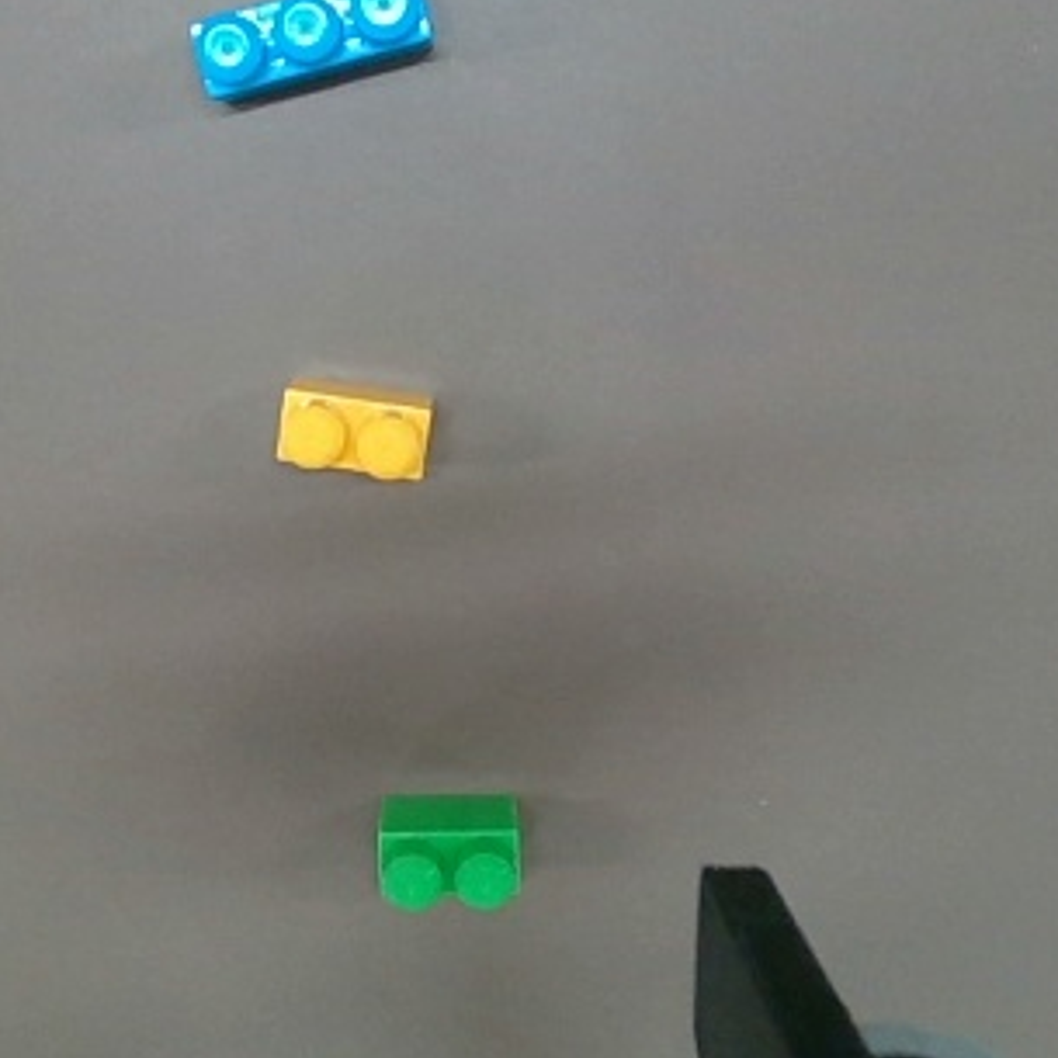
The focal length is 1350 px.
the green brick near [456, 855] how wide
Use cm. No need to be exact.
4

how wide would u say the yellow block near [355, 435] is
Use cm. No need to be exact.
4

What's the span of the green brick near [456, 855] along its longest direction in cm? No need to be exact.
6

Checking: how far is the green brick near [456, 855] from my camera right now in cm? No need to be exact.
59

